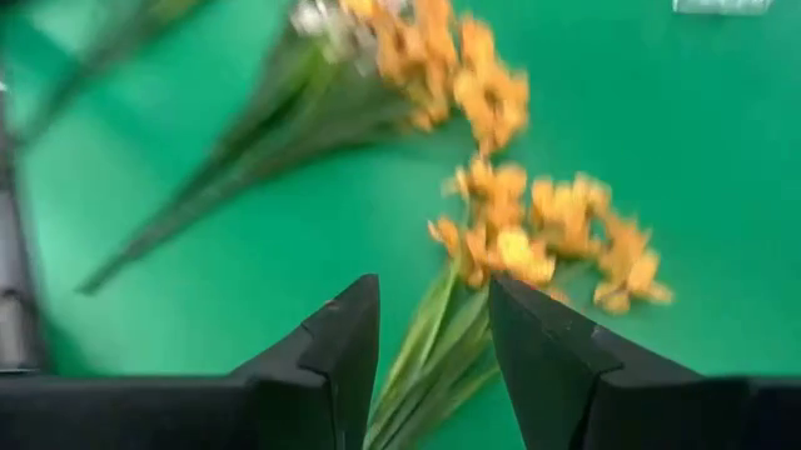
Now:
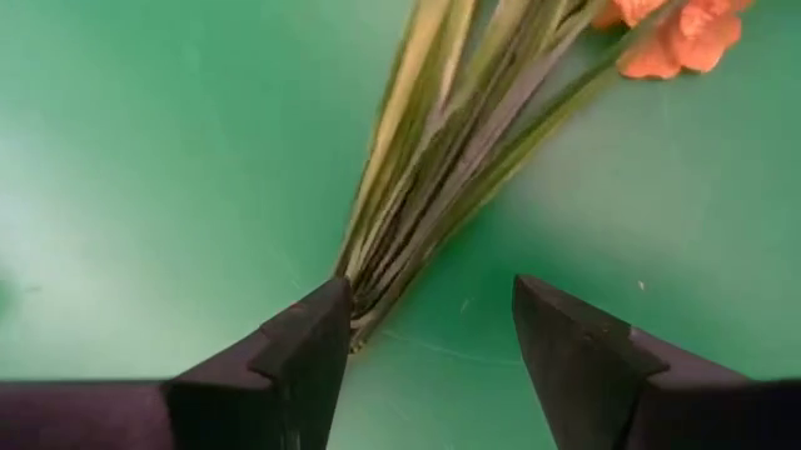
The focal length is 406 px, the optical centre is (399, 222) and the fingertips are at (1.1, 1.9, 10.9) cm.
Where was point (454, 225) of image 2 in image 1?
[431, 422]
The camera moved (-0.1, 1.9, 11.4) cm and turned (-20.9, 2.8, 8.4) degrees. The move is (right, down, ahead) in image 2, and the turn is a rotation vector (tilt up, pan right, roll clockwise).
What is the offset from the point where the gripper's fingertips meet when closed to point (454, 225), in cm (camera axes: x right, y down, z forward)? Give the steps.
Same point in image 1: (431, 422)
Lens distortion: small, but the parallax is too slight for a reliable depth
Depth by eye ~ 11.6 cm
Right of the camera = (x - centre x) * depth / focal length = (454 - 399) * 11.6 / 406 = 1.6 cm
Down from the camera = (y - centre y) * depth / focal length = (225 - 222) * 11.6 / 406 = 0.1 cm
Offset = (right, down, depth) - fingertips = (1.6, 0.1, 11.6) - (1.1, 1.9, 10.9) = (0.5, -1.8, 0.7) cm
Would closing now pinch that exact spot? maybe
